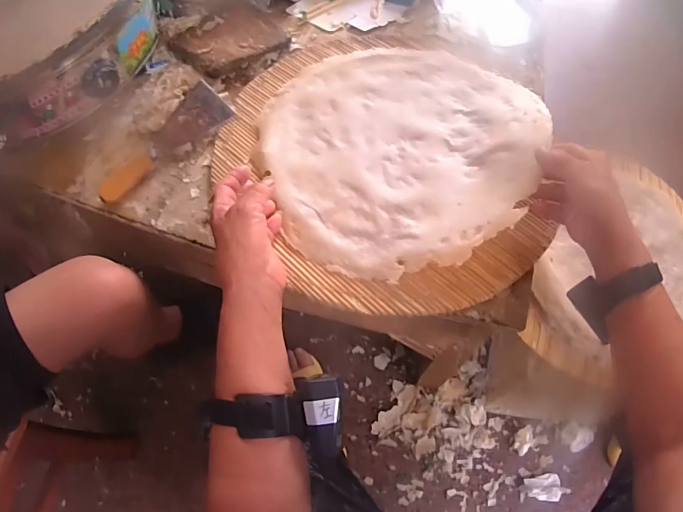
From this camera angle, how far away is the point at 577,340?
0.61 metres

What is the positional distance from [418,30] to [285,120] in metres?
0.29

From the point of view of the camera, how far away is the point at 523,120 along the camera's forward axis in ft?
1.63

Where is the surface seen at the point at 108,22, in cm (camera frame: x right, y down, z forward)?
(-30.8, -28.2, 48.0)

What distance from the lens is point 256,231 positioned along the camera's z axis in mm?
378

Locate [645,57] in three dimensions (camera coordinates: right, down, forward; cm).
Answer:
(116.5, -73.6, 137.7)

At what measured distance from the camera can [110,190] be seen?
0.50m

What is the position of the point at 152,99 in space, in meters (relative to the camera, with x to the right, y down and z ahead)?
(-0.269, -0.208, 0.583)

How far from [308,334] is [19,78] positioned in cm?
68.2

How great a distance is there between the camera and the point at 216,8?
672mm

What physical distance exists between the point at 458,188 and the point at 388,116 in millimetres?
144

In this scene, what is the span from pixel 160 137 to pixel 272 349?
33.1 centimetres

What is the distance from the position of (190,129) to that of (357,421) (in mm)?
599

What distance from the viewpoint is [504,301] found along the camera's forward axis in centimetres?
45.7

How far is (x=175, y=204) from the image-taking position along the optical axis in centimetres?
51.6

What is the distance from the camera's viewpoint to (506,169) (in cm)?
47.7

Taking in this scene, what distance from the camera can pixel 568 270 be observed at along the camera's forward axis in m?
0.64
